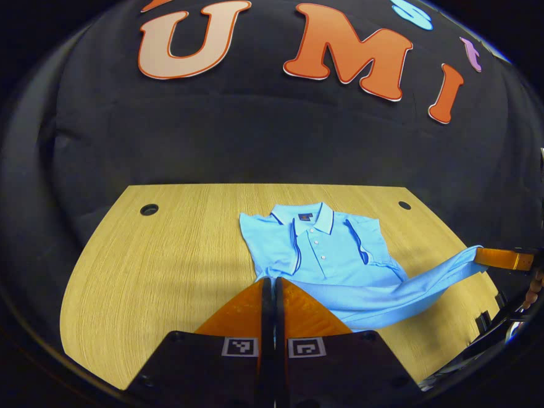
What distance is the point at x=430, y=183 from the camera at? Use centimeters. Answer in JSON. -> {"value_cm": 57}
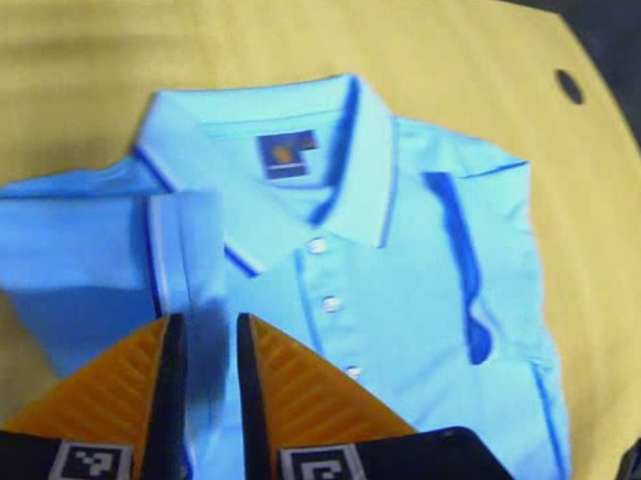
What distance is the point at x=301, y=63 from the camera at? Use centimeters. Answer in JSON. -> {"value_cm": 28}
